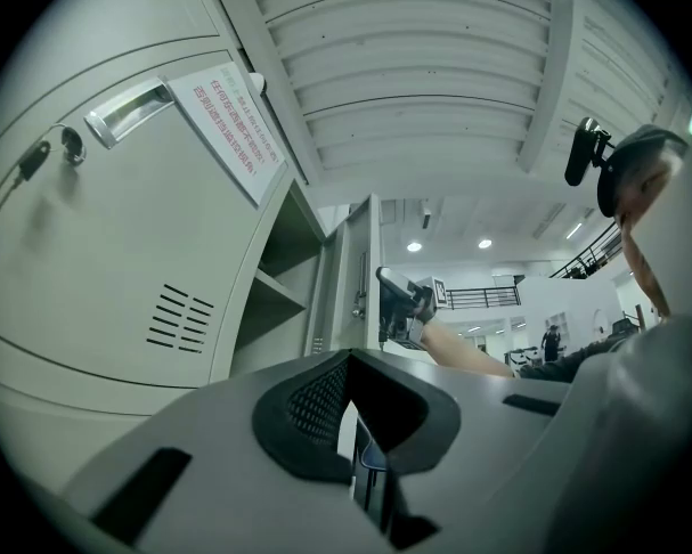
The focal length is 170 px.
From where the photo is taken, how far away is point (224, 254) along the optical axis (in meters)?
0.197

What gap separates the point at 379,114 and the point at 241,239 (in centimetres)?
139.6

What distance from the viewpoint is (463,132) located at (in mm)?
946

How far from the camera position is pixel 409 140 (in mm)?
1102

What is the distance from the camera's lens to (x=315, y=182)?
1.351 metres

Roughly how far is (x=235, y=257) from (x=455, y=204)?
223.73 inches

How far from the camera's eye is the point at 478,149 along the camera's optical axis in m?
1.015

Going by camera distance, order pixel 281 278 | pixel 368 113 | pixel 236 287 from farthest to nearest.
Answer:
1. pixel 368 113
2. pixel 281 278
3. pixel 236 287

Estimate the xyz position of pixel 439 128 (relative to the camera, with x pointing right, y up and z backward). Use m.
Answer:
(0.717, 1.119, -0.968)

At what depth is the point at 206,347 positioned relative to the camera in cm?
16.5

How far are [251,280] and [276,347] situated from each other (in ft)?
1.099

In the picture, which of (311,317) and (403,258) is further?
(403,258)

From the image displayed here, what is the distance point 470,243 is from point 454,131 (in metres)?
5.777

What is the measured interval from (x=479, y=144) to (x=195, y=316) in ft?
6.103

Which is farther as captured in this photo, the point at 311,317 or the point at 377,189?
the point at 377,189

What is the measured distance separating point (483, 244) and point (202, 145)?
7.386m

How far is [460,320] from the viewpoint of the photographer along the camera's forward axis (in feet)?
17.055

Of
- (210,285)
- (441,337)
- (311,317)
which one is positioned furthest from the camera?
(311,317)

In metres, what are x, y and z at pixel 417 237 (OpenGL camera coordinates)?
(2.440, 1.325, -5.552)

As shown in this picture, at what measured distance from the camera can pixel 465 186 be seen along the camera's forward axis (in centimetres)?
114.8

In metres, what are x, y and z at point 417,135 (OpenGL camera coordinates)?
(0.563, 1.092, -1.052)

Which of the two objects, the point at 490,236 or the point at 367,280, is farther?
the point at 490,236

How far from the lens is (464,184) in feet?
3.729
